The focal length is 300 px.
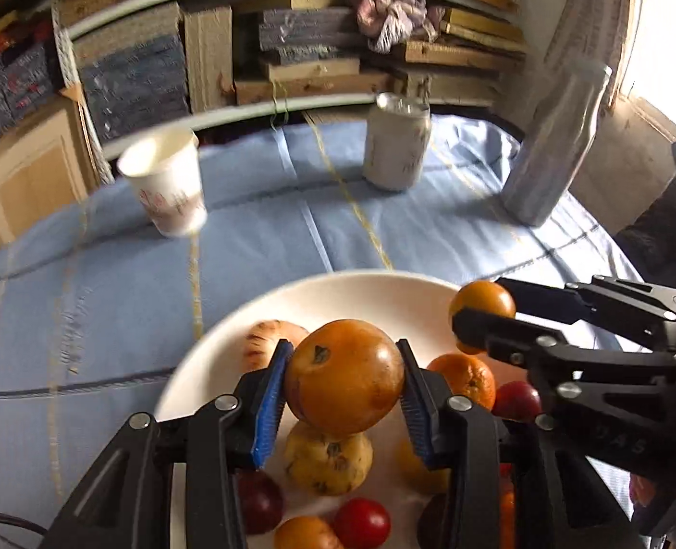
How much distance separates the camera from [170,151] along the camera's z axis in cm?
22.0

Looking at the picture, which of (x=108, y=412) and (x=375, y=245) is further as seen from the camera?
(x=375, y=245)

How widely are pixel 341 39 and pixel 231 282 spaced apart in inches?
41.54

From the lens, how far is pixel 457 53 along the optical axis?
0.861 metres

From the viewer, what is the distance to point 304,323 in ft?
0.588

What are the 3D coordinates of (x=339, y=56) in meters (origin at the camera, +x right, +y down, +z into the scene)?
(0.004, -0.806, 0.881)

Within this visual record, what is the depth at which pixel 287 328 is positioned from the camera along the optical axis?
0.159 metres

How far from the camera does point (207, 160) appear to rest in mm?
310

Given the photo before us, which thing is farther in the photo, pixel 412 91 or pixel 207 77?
pixel 412 91

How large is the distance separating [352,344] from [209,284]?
0.163 metres

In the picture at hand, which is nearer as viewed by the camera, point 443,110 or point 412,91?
point 412,91

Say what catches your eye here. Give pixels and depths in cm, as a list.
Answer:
- white paper cup (164, 184): 20.0 cm
- tall metal bottle (553, 146): 21.8 cm
- brown-orange spotted fruit (344, 376): 9.2 cm
- pale drink can (397, 143): 25.5 cm

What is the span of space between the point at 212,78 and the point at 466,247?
103.2 centimetres

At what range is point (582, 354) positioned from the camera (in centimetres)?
7.2

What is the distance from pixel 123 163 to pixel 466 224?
12.97 inches

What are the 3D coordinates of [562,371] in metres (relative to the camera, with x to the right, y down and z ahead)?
(0.074, 0.032, 0.073)

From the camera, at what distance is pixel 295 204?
0.282 m

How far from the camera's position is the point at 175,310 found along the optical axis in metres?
0.204
